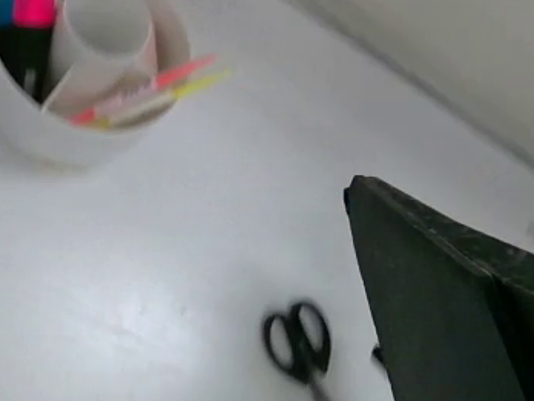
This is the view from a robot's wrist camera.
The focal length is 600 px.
**How far away from the fingertips is the scissors?
(A) 146.7 centimetres (B) 39.7 centimetres (C) 76.4 centimetres (D) 20.7 centimetres**
(B)

